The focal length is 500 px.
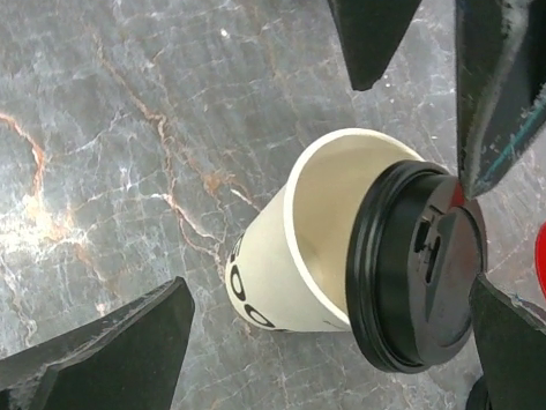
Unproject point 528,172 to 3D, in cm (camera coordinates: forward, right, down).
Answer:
(43.2, 23.3, -3.0)

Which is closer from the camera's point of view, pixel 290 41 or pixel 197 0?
pixel 197 0

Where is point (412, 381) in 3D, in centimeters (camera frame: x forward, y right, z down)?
(31.2, 9.2, 11.6)

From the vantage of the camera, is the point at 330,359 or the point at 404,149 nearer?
the point at 404,149

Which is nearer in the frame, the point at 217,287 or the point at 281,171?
the point at 217,287

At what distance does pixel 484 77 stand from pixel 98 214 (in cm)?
20.5

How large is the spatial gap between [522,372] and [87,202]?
22.5cm

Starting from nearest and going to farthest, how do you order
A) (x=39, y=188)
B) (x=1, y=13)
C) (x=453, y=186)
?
(x=453, y=186)
(x=39, y=188)
(x=1, y=13)

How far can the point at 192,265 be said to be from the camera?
27.9 cm

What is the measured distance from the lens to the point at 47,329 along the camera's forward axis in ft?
0.791

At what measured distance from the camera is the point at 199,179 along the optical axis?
297mm

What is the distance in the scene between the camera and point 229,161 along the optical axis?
0.309 metres

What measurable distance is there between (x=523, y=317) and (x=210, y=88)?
0.255 meters

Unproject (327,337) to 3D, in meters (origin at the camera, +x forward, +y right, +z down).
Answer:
(0.297, 0.033, 0.081)

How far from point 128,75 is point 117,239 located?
0.097 m

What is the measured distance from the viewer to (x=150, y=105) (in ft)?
0.982

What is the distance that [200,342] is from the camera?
26.6cm

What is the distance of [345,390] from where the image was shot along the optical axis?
0.291 m

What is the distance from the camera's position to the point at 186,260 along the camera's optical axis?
0.278m

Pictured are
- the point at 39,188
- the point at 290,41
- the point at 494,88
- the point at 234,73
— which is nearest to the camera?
the point at 494,88

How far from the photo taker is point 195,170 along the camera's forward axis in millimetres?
298

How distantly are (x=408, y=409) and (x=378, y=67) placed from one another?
211 millimetres

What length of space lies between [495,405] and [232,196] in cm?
20.7
